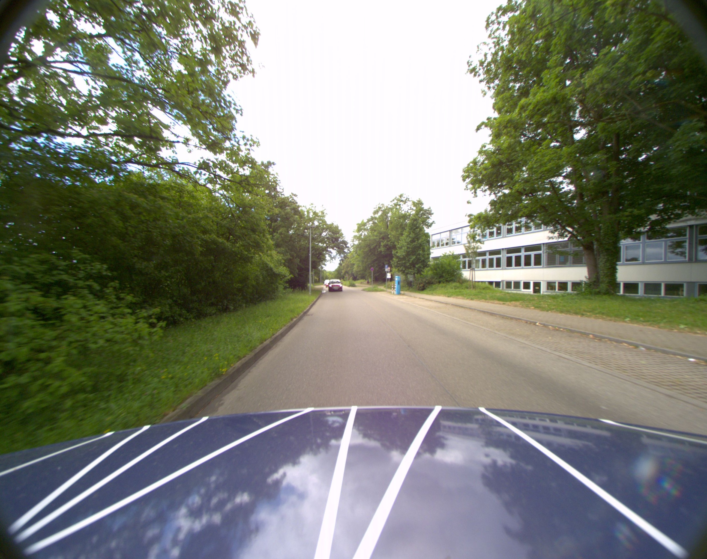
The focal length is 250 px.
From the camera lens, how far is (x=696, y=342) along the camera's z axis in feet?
18.0

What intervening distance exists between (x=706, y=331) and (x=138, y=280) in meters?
14.2

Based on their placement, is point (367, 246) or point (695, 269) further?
point (367, 246)

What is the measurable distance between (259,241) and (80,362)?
821 centimetres

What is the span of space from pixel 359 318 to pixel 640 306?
10.9 meters

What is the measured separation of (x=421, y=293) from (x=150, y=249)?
2103cm

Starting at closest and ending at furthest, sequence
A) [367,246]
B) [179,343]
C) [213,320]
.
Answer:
1. [179,343]
2. [213,320]
3. [367,246]

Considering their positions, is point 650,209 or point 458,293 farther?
point 458,293

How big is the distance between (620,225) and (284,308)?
18.4 m

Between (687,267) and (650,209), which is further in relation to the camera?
(687,267)

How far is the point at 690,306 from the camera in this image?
9155 millimetres

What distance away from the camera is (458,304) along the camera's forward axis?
1442 centimetres

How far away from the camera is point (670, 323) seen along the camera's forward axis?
7.13 m

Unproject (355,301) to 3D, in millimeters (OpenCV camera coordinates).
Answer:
(38, 1420, 18620)

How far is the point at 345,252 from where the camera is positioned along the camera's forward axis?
1350 inches

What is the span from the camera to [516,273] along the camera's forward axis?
28604 millimetres

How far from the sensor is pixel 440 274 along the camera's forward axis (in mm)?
26720

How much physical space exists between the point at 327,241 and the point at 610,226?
80.5 feet

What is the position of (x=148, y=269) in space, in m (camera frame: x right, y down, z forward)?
(-4.84, -0.31, 5.83)

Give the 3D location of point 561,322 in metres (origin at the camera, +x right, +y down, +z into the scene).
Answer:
(6.81, 1.32, 8.19)

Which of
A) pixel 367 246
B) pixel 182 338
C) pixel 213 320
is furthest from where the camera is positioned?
pixel 367 246

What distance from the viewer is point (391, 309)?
42.7ft

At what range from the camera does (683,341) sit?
5.67 metres
